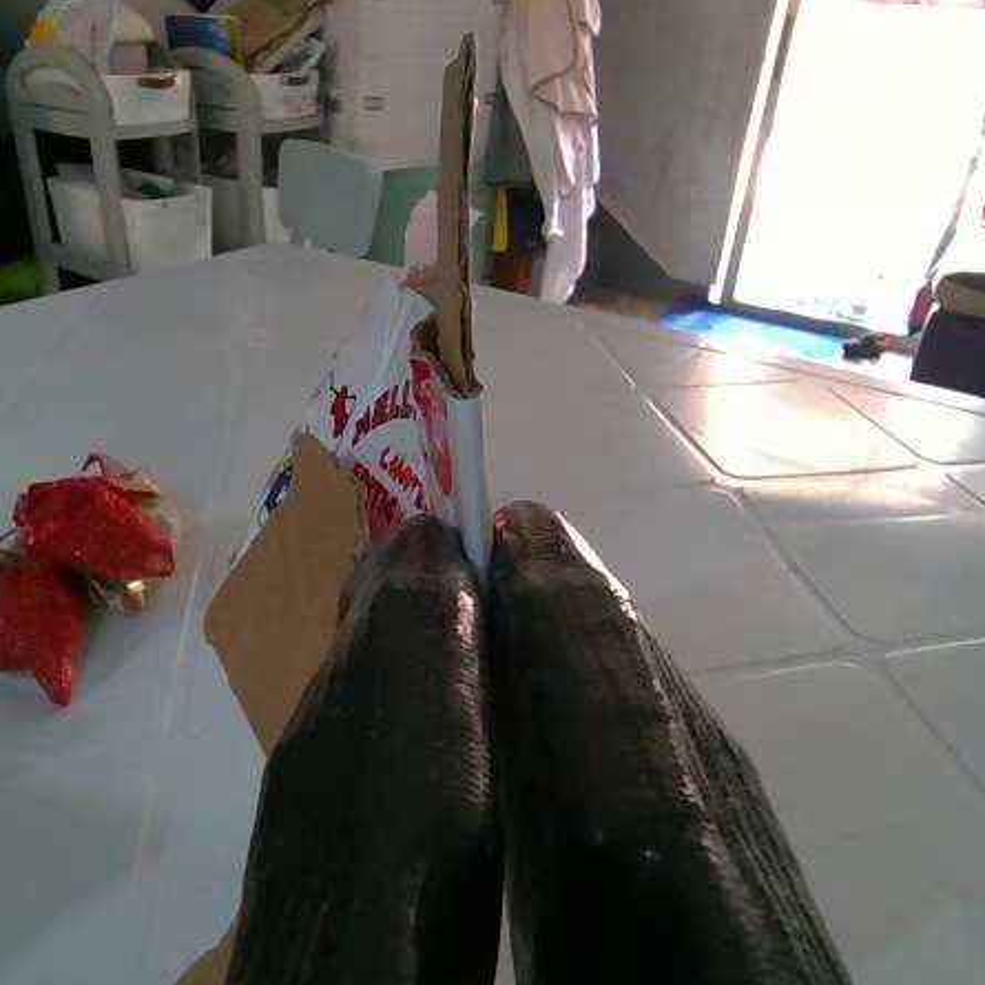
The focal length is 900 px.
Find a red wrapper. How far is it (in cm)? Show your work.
Location: (38, 614)
Endpoints: (28, 671), (50, 558)
Apparent span = √((50 − 28)² + (671 − 558)²) = 115 px
Actual span ≈ 3.4 cm
Distance = focal length × actual span / apparent span = 900 × 3.4 / 115 = 26.6 cm
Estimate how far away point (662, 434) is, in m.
0.459
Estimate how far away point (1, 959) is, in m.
0.192
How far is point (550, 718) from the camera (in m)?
0.067
